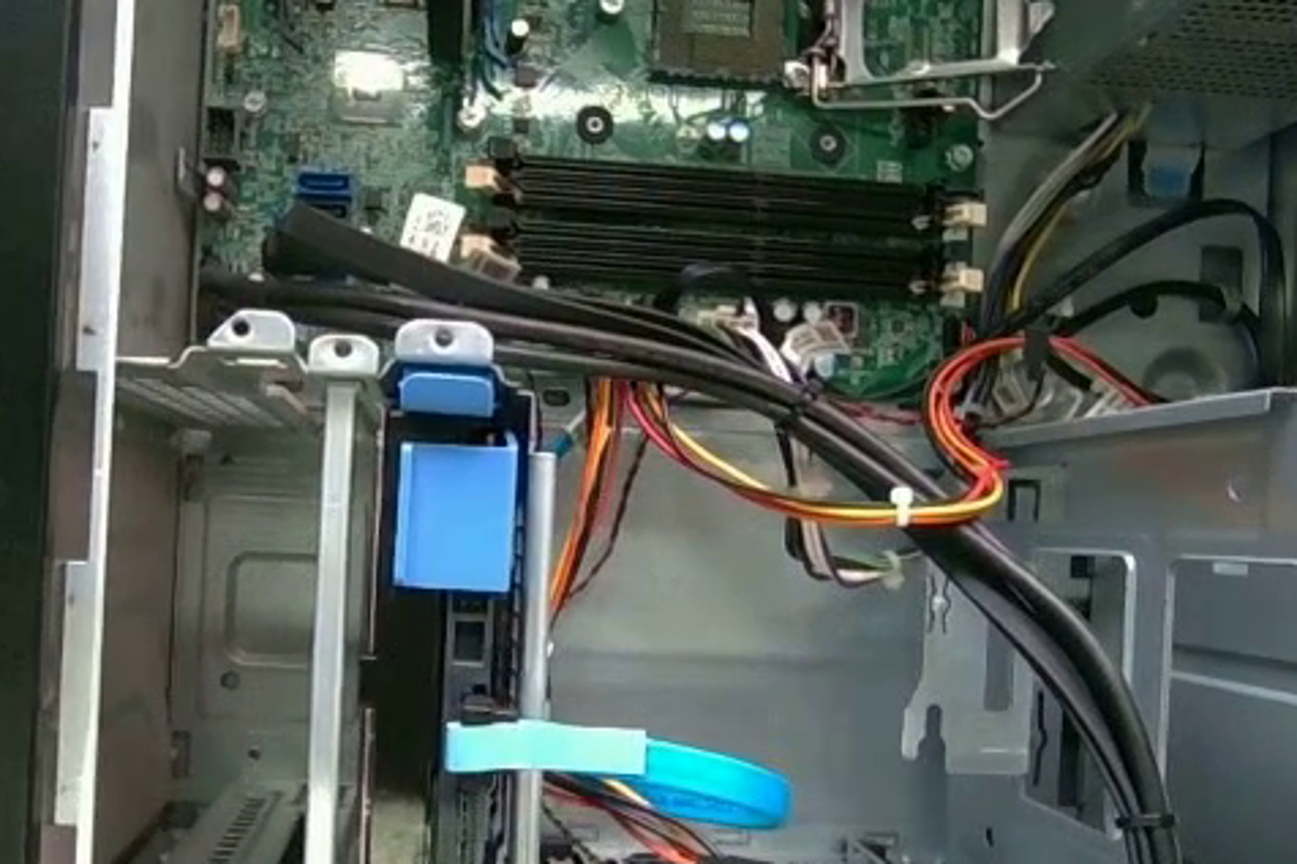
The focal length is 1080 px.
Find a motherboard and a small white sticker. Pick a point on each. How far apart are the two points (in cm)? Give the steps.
Motherboard: pixel (535, 69), depth ~ 33.5 cm
Small white sticker: pixel (437, 219), depth ~ 26.4 cm
Offset in the image plane ~ 7.2 cm
Depth offset = 33.5 - 26.4 = 7.1 cm
Total distance = sqrt(offset in the image plane**2 + depth offset**2) = sqrt(7.2**2 + 7.1**2) = 10.1 cm
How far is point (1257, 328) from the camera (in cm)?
35.5
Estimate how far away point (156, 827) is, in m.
0.29
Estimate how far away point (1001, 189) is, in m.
0.36
